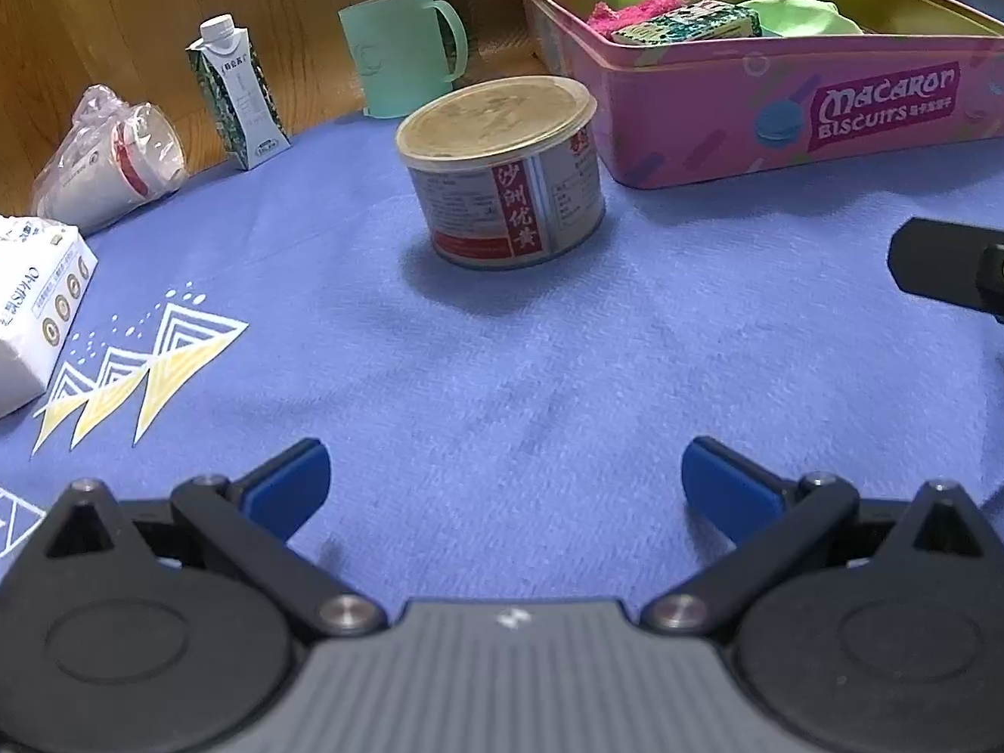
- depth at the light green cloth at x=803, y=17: 12.0 inches
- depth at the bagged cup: 15.0 inches
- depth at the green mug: 15.9 inches
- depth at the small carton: 15.5 inches
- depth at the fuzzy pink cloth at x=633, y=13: 12.9 inches
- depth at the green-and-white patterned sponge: 11.1 inches
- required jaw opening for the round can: 3.0 inches
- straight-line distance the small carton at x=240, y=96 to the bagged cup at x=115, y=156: 5.0 inches
